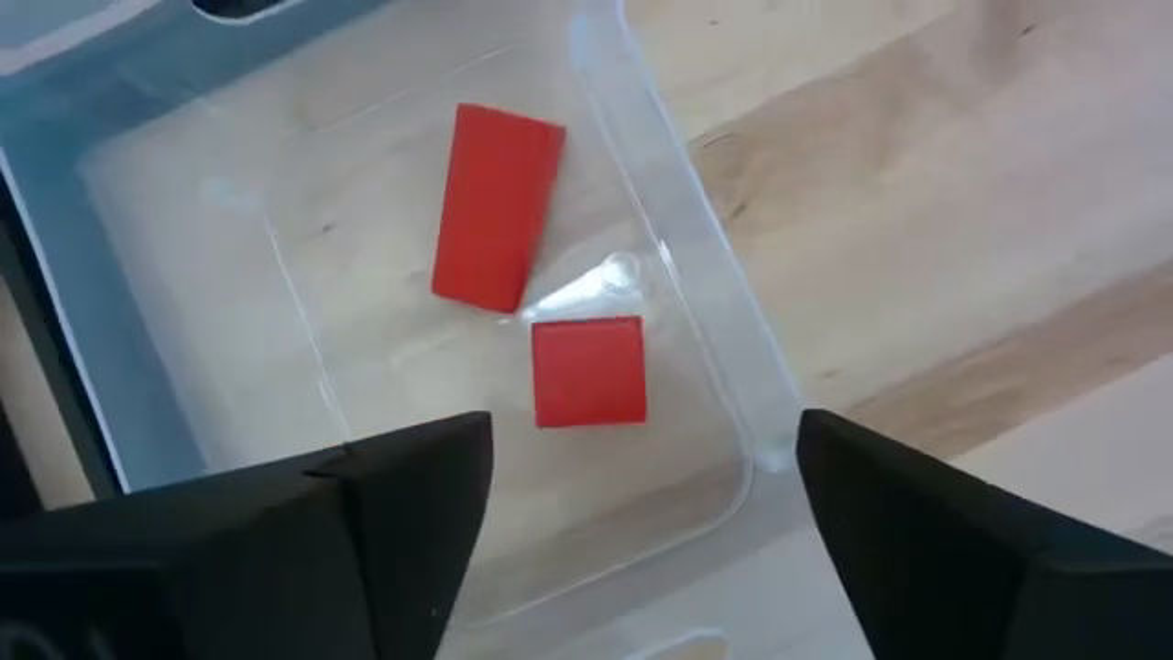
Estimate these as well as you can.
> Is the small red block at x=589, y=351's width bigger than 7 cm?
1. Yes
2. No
2
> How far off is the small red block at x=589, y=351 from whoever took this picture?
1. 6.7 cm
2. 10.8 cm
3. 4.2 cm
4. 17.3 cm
4
